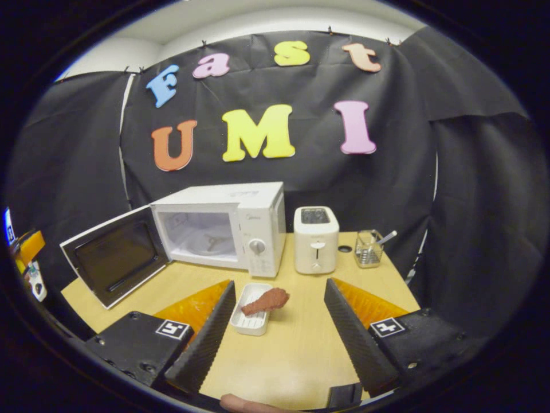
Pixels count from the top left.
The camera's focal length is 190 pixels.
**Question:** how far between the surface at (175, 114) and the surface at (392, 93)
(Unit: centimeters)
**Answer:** Roughly 120.0 cm.

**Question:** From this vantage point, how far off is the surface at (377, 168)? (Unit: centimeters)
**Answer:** Roughly 76.9 cm.

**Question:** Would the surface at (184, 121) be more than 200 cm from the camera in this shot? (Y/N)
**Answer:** N.

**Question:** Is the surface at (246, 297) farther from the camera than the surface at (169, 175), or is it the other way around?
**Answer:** The surface at (169, 175).

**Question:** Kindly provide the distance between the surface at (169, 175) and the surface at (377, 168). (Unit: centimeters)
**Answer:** Roughly 111.5 cm.

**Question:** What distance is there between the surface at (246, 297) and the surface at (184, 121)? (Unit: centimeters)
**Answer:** Roughly 100.6 cm.

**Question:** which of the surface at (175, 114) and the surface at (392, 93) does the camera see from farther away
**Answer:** The surface at (175, 114).

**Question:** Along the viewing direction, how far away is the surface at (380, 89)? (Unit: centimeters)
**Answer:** Roughly 63.8 cm.

